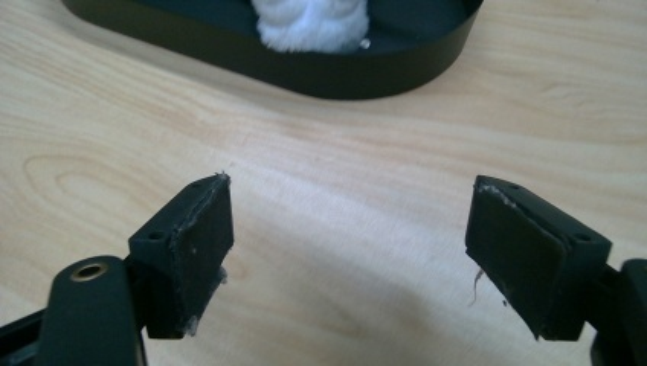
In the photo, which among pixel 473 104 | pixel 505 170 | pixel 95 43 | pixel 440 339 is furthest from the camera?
pixel 95 43

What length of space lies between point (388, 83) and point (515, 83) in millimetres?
74

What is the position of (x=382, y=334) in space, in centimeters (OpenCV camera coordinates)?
(2.1, 5.5, 11.9)

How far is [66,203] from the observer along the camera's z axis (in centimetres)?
14.7

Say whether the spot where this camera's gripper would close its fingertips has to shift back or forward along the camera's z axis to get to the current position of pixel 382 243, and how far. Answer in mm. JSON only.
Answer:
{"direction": "forward", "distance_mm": 24}

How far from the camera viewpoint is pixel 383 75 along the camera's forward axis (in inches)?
6.35

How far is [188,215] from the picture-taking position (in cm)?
7.4

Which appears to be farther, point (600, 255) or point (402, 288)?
point (402, 288)

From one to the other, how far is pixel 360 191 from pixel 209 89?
10.2cm

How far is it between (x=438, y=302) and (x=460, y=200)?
4.6 cm

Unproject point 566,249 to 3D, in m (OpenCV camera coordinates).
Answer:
(0.048, 0.013, 0.065)

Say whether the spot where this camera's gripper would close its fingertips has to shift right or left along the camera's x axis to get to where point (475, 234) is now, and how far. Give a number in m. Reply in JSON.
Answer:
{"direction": "right", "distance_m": 0.034}

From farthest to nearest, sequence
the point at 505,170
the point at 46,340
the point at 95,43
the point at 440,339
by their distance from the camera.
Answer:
1. the point at 95,43
2. the point at 505,170
3. the point at 440,339
4. the point at 46,340

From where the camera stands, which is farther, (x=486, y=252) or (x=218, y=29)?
(x=218, y=29)

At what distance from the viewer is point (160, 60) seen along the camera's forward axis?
19.4 cm

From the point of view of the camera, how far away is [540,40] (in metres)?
0.199

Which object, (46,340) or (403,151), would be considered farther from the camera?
(403,151)

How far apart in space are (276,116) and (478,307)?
0.408ft

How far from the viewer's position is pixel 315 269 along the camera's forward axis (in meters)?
0.131

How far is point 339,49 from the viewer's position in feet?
0.510

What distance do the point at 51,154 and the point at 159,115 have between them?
5.4 cm

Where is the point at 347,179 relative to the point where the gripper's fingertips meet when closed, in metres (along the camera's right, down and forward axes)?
(0.002, -0.008, 0.040)

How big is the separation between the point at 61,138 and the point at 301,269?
0.140 meters

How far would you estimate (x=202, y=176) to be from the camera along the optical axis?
0.504ft

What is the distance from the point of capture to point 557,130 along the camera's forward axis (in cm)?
16.4

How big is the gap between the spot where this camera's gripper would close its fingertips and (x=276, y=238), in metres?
0.041

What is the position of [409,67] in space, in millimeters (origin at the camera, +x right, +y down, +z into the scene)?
(42, -56, 161)
